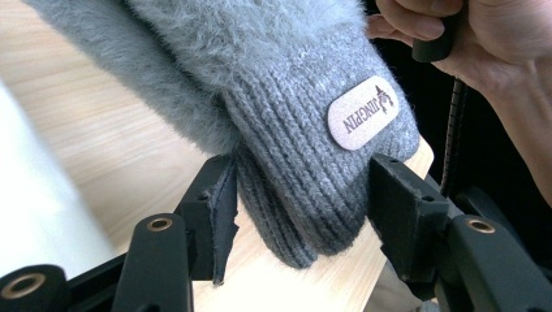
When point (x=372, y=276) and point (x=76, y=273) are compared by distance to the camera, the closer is point (x=76, y=273).
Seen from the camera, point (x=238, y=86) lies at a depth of 85 mm.
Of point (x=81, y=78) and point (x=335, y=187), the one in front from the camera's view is point (x=335, y=187).
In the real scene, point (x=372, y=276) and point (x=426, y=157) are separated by 302 mm, point to point.
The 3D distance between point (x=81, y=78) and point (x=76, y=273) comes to 173 mm.
